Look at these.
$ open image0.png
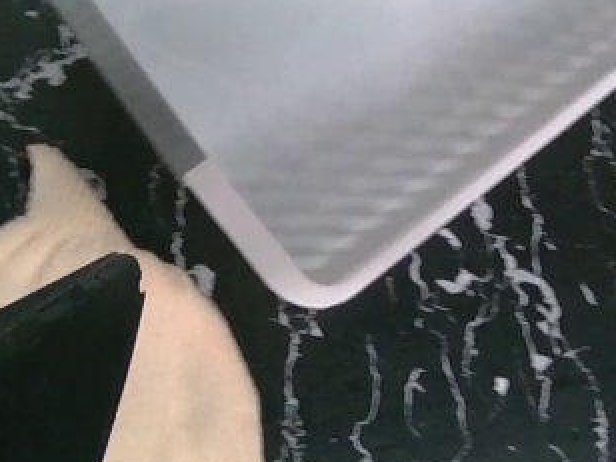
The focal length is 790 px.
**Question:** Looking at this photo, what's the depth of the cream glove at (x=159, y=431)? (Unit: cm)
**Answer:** 31.2 cm.

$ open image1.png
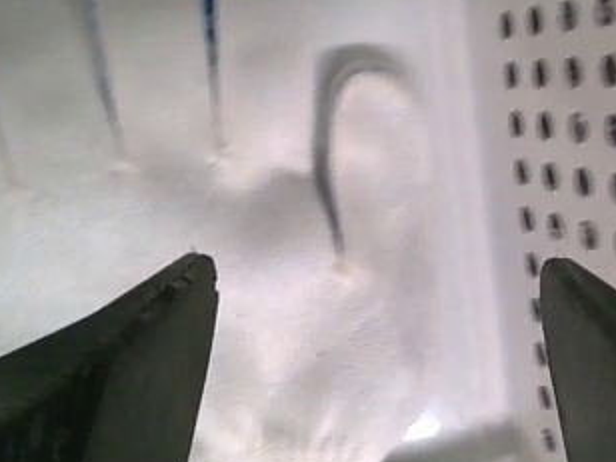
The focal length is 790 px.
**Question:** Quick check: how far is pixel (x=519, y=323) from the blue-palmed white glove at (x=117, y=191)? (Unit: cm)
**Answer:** 13.5 cm.

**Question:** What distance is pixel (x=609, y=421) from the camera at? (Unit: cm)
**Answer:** 10.4 cm.

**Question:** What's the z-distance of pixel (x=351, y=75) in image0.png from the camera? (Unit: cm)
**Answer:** 36.4 cm.

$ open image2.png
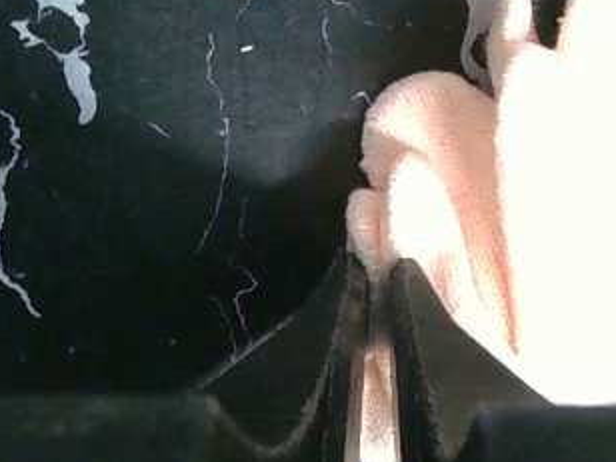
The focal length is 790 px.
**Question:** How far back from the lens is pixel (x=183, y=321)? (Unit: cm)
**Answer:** 14.3 cm.

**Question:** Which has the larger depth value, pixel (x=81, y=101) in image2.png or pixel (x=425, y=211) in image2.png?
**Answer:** Pixel (x=425, y=211) in image2.png.

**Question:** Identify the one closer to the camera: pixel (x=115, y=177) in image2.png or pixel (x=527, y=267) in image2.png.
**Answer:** Pixel (x=115, y=177) in image2.png.

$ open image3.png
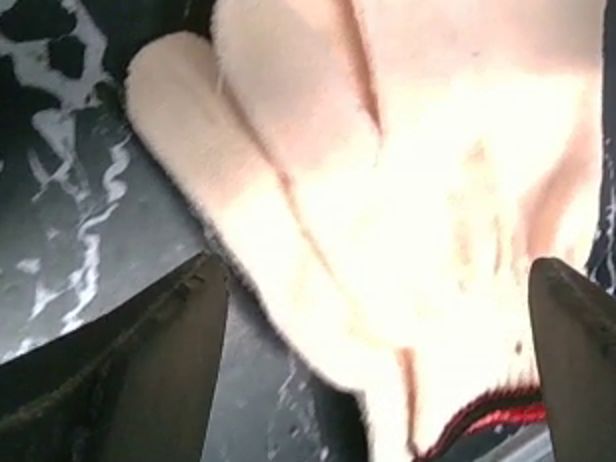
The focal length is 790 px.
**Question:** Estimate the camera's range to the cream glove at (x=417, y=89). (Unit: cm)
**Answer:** 22.4 cm.

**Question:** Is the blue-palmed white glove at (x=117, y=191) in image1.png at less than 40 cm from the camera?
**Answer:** Yes.

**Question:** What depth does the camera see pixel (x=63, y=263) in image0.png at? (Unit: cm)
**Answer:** 31.3 cm.

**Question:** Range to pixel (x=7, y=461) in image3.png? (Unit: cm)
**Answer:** 6.7 cm.

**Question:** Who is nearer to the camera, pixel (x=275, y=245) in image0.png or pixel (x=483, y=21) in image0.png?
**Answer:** Pixel (x=275, y=245) in image0.png.

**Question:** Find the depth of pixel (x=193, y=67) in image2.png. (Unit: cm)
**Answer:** 13.4 cm.

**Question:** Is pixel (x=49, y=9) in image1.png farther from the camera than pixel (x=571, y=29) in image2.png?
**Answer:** Yes.

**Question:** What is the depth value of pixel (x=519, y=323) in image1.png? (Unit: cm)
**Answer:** 25.7 cm.

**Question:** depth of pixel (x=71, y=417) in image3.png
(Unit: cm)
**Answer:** 8.0 cm.

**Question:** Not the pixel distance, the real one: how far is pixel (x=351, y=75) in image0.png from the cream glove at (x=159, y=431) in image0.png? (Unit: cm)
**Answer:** 17.6 cm.

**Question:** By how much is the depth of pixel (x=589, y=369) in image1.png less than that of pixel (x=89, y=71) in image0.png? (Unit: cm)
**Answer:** 24.0 cm.

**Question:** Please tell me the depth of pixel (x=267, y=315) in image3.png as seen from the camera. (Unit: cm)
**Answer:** 23.2 cm.

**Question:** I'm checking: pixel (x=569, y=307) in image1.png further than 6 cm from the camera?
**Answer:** Yes.

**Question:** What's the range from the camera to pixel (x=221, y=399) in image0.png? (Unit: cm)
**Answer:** 31.5 cm.

